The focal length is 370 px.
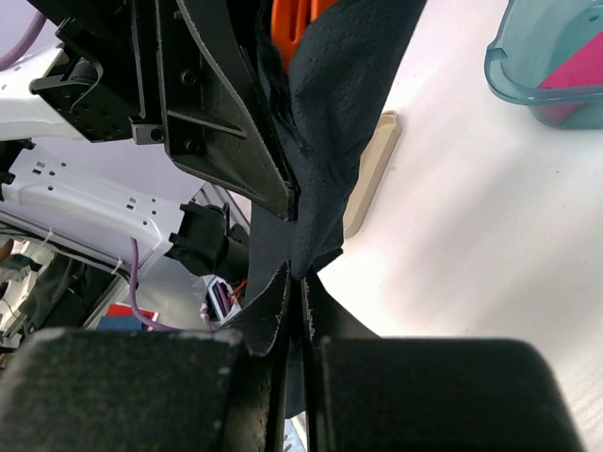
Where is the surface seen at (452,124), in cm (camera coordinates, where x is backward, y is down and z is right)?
(-47.5, -13.0, 19.4)

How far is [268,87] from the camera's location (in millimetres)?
114

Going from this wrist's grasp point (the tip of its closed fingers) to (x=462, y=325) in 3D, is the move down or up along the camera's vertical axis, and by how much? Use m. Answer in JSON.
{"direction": "down", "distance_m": 0.079}

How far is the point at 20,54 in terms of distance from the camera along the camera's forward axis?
399 mm

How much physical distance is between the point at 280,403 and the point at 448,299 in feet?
1.15

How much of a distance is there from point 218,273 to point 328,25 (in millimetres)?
496

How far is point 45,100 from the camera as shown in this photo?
26.6 cm

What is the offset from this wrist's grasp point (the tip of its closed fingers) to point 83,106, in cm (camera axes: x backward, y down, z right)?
(-10.8, -10.2, -15.2)

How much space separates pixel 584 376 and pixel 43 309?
98.5cm

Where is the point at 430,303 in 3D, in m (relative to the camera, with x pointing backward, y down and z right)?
(-0.388, 0.082, 0.134)

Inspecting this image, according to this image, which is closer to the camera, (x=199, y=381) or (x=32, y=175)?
(x=199, y=381)

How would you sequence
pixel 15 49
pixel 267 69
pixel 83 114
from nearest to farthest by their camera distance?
pixel 267 69 < pixel 83 114 < pixel 15 49

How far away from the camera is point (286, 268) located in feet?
0.46

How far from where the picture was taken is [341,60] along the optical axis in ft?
0.32

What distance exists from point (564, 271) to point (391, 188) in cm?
22.1

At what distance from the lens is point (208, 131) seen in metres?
0.17

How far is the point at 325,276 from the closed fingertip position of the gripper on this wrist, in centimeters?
35.0

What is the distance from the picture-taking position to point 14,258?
1.20 m

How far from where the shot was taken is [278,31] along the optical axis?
0.11 metres

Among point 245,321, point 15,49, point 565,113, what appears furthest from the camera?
point 15,49

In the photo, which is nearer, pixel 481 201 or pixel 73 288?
pixel 481 201

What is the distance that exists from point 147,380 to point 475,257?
39.7cm

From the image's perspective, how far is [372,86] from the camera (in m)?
0.10

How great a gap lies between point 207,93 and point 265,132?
50mm

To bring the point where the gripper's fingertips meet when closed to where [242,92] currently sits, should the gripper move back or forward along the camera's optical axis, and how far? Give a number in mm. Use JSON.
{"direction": "back", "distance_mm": 20}

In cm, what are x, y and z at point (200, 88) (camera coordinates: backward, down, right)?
(-16.3, -6.1, -4.6)

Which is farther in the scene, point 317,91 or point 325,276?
point 325,276
